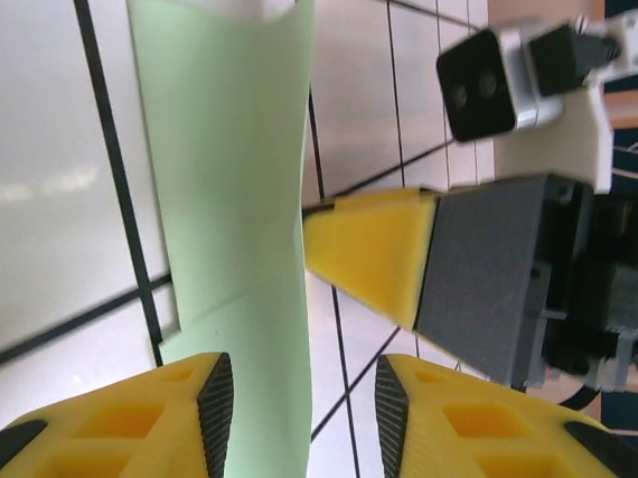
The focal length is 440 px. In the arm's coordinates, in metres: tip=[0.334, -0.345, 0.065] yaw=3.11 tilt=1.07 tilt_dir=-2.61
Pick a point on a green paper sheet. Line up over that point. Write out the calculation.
Green paper sheet: pixel (224, 81)
Spot straight below the gripper: (138, 336)
Offset right in the image ≈ 0.031 m
Offset up in the image ≈ 0.080 m
Image right, in the arm's axes = (cos(yaw), sin(yaw)) = (cos(3.11), sin(3.11)) = (-1.000, 0.032)
Image up, in the arm's axes = (-sin(yaw), cos(yaw)) = (-0.032, -1.000)
Move = offset right × image right + offset up × image up = 0.031 × (-1.000, 0.032) + 0.080 × (-0.032, -1.000) = (-0.034, -0.079) m
Goal = tip + move = (0.334, -0.345) + (-0.034, -0.079) = (0.300, -0.424) m
Length of the move = √((-0.034)² + (-0.079)²) = 0.086 m
Lined up before the move (within 0.02 m)? 0.086 ≥ 0.02, so no
